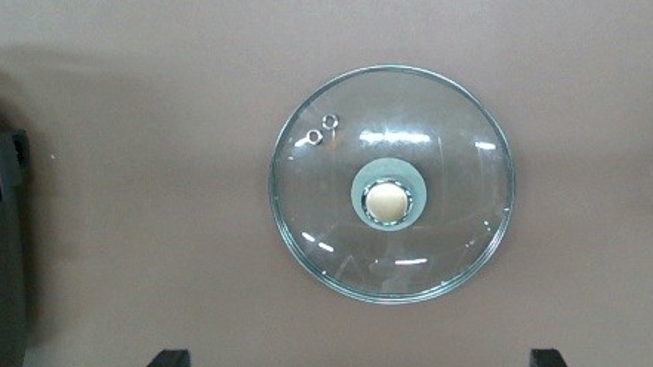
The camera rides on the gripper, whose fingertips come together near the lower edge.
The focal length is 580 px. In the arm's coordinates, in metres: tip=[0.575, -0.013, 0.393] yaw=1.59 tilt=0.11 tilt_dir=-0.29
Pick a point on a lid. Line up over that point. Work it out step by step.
Lid: pixel (391, 179)
Spot straight below the gripper: (401, 131)
Error right in the picture: about -0.009 m
Error up in the picture: about -0.039 m
Picture right, in the arm's axes = (cos(yaw), sin(yaw)) = (cos(1.59), sin(1.59)) = (-0.019, 1.000)
Picture up, in the arm's axes = (-sin(yaw), cos(yaw)) = (-1.000, -0.019)
Move = error right * picture right + error up * picture up = -0.009 * (-0.019, 1.000) + (-0.039) * (-1.000, -0.019) = (0.039, -0.008) m
Target = tip + move = (0.575, -0.013) + (0.039, -0.008) = (0.614, -0.021) m
Distance to move = sqrt(0.039^2 + (-0.008)^2) = 0.040 m
Lined up already (within 0.02 m)? 0.040 >= 0.02, so no
